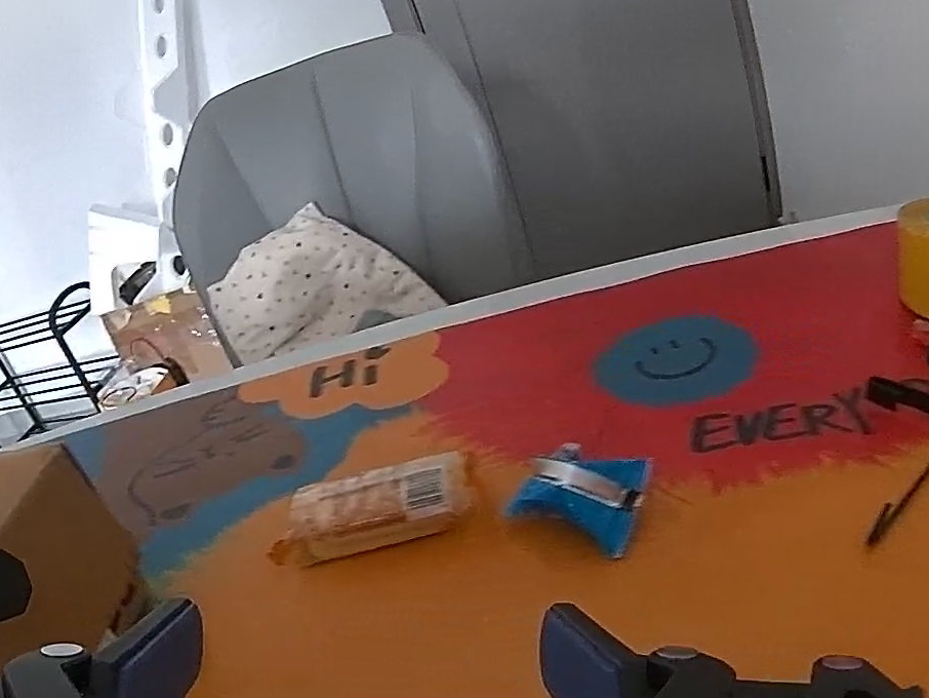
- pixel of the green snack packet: Can't see any green snack packet
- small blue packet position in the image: 579,495
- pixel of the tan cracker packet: 379,508
